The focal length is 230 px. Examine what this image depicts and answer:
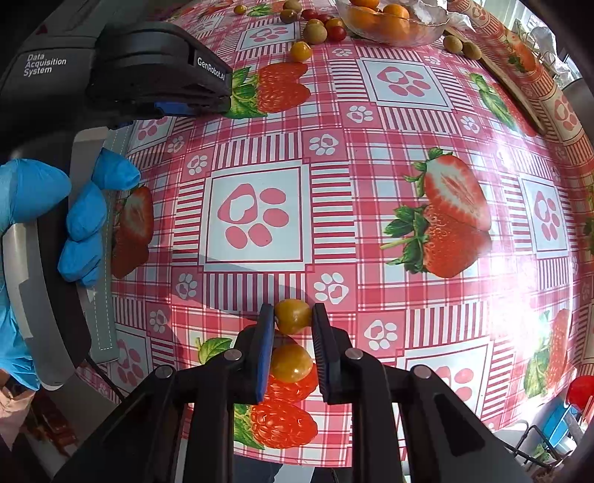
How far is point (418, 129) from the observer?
130mm

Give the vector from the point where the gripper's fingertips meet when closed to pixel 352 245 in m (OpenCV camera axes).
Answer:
(0.034, -0.041, 0.000)

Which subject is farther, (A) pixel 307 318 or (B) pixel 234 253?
(B) pixel 234 253

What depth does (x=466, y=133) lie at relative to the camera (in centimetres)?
12.1

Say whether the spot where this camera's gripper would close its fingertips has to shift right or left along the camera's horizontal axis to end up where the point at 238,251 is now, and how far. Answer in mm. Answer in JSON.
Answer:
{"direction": "left", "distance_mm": 34}

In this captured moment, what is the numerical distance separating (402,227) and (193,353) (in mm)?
161

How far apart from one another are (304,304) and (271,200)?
2.69 inches

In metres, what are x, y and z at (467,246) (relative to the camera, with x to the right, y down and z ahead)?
(0.112, -0.005, 0.113)

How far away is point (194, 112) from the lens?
15.7 centimetres

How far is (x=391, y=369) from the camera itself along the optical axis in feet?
0.238

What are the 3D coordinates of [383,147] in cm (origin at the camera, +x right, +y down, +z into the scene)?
(6.2, -7.2, 13.3)

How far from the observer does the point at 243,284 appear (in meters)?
0.138

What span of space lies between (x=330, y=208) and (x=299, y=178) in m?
0.029

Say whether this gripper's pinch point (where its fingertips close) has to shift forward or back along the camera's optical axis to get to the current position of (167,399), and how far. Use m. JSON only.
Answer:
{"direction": "back", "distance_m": 0.075}

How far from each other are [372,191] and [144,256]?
176 millimetres

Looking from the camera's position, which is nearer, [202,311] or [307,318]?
[307,318]

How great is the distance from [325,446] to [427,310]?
0.109 metres

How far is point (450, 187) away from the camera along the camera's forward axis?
0.120 m

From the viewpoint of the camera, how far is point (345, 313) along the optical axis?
0.125 m

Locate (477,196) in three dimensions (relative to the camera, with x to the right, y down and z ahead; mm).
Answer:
(128, -39, 115)

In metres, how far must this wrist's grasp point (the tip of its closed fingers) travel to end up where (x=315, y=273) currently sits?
0.028

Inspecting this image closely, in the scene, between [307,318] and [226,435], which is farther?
[307,318]

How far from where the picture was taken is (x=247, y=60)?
0.173 meters

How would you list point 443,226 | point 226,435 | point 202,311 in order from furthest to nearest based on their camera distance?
point 202,311
point 443,226
point 226,435

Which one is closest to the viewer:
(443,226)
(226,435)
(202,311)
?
(226,435)

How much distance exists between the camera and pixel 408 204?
126 millimetres

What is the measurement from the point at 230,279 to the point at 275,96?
15.0cm
